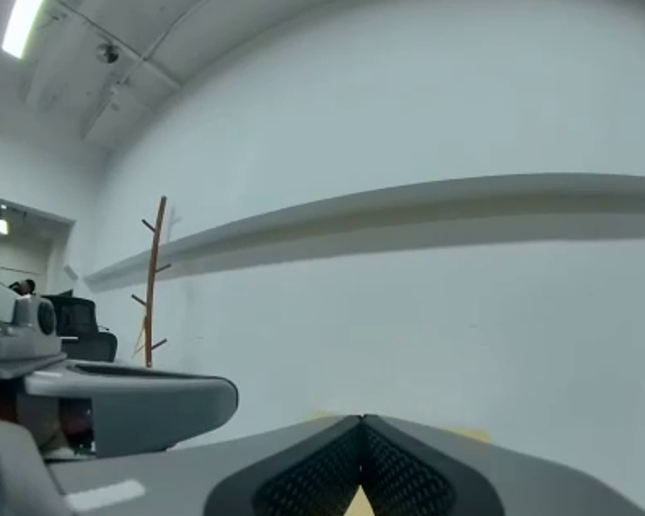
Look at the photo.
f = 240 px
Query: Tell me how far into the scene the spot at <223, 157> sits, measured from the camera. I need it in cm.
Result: 124.6cm
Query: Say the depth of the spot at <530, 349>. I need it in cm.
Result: 52.2cm
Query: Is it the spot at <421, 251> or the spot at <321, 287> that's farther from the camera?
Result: the spot at <321, 287>
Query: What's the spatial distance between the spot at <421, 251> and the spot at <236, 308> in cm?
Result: 85.6cm
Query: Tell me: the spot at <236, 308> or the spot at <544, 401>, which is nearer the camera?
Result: the spot at <544, 401>
